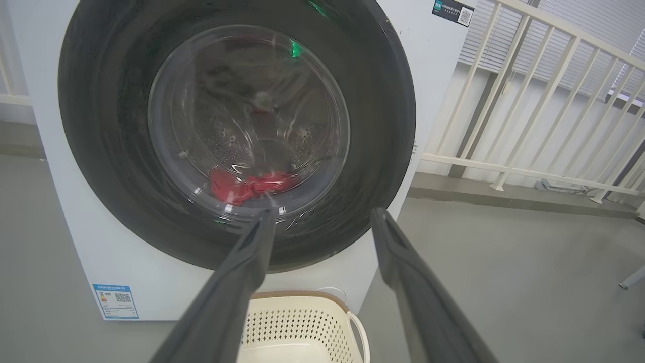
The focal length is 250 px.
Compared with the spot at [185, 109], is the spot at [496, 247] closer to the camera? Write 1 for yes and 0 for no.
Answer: 0
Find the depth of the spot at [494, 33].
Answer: approx. 1210 millimeters
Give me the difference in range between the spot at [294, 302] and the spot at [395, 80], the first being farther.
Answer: approx. 214 millimeters
